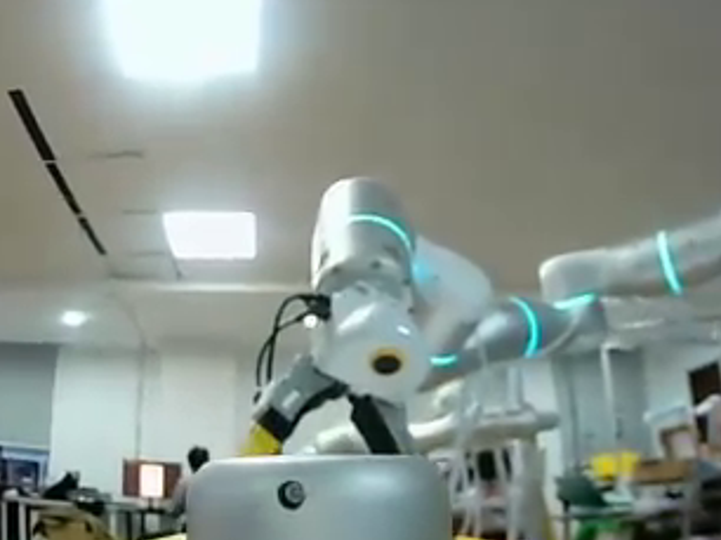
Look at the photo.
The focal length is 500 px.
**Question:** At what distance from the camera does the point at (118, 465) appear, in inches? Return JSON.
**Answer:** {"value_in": 161.7}

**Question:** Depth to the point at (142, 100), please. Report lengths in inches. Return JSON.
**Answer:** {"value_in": 83.2}

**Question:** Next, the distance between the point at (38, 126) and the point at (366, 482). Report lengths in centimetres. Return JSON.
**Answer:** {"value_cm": 271.4}

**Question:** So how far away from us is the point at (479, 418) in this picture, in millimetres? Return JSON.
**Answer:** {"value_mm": 1517}

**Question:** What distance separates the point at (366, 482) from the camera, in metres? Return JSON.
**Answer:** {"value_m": 0.071}

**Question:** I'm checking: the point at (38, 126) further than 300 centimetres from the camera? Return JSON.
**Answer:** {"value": false}

